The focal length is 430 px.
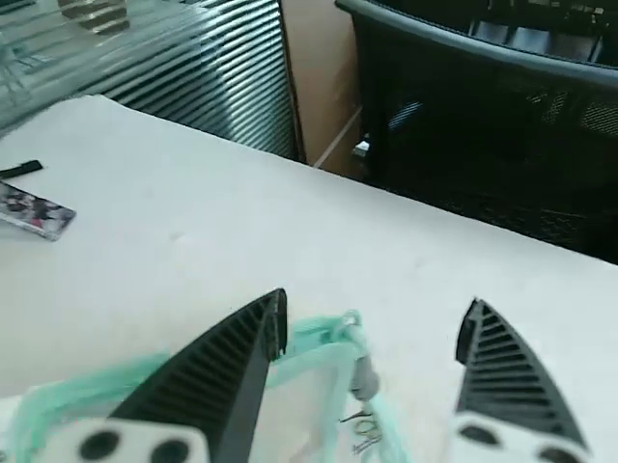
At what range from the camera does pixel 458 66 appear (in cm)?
50.0

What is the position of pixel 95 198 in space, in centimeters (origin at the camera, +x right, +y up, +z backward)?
(-29.2, 4.4, -57.4)

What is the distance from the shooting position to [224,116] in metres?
1.191

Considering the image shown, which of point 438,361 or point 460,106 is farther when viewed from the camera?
point 460,106

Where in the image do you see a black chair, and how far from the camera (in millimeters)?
(483,116), 553 millimeters

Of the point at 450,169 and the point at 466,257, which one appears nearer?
the point at 466,257

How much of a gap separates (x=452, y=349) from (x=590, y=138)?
1.017ft

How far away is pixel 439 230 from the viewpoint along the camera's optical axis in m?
0.521

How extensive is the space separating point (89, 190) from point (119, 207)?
6.5 cm

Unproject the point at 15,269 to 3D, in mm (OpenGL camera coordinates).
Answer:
(-333, -42, -482)

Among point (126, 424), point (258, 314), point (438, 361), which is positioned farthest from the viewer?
point (438, 361)

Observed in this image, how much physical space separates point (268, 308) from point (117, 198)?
52.0cm

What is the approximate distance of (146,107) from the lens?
96.4 centimetres

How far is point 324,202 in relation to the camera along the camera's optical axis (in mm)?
562

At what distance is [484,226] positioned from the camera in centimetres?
52.4

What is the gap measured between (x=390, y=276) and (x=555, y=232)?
0.347 metres

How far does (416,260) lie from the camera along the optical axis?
486 millimetres

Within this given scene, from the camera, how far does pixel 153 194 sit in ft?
1.898
